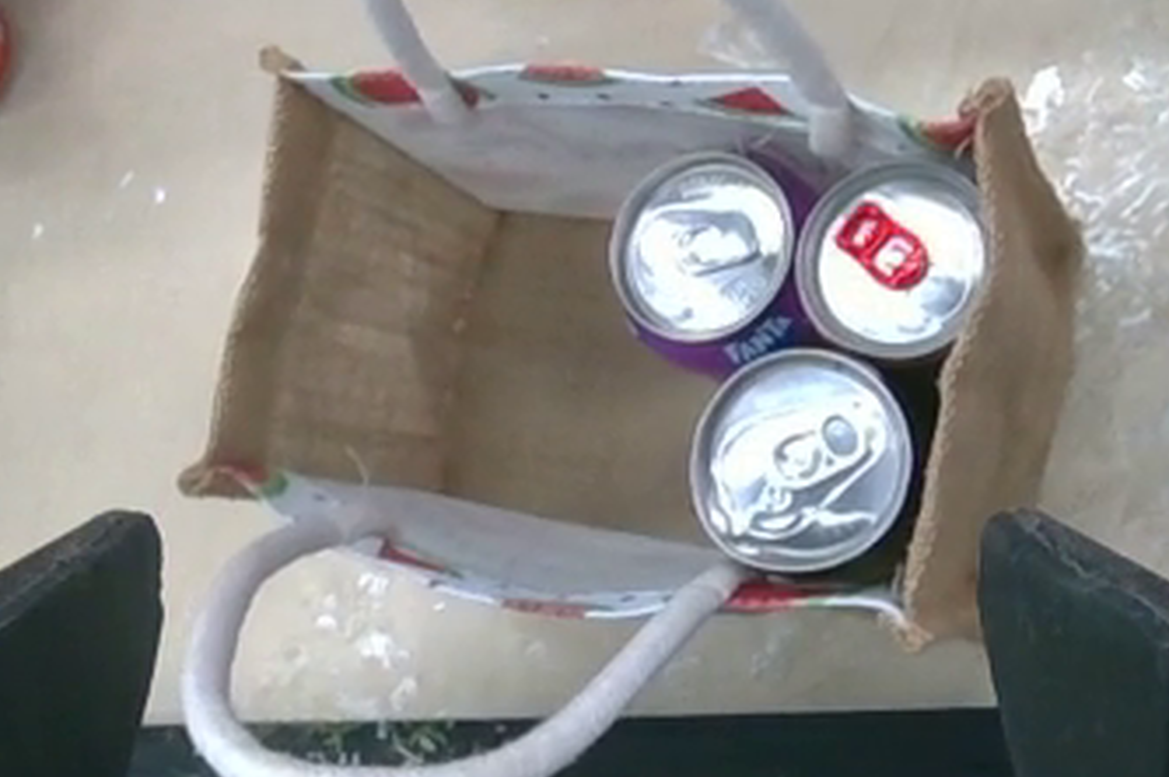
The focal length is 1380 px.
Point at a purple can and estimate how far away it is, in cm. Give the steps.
Location: (708, 232)
Endpoints: (714, 155), (714, 376)
Size in the image = 376 − 155 = 221 px
True size ≈ 6.2 cm
Depth = focal length × true size / size in the image = 1380 × 6.2 / 221 = 38.7 cm
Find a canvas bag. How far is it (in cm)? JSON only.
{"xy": [442, 400], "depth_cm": 51.0}
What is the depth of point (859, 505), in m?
0.322
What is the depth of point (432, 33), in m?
0.569
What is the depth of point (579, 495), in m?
0.509
